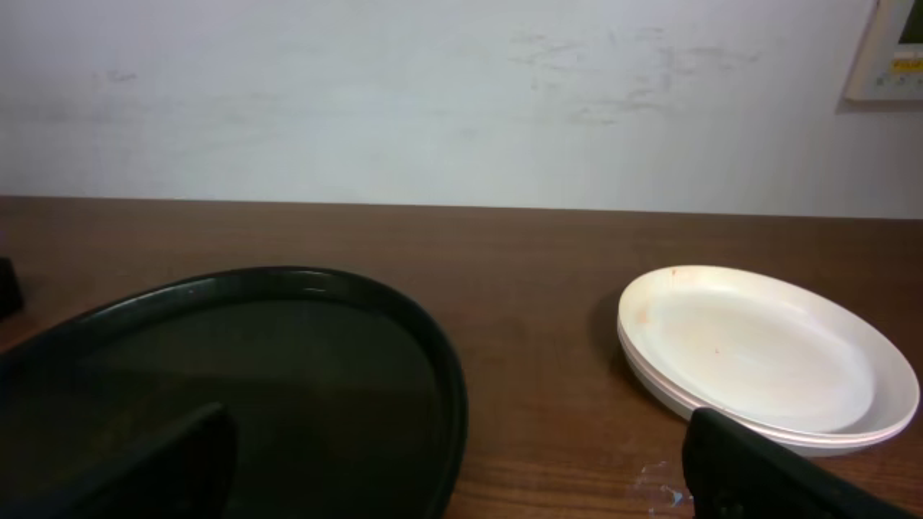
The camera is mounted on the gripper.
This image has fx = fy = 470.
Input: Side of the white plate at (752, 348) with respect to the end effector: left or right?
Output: Right, that's it.
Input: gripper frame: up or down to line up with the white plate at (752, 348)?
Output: Move down.
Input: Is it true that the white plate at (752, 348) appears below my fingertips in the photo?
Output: No.
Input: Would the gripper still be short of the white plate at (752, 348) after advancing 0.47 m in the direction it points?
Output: No
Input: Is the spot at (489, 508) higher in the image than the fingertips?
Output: No.
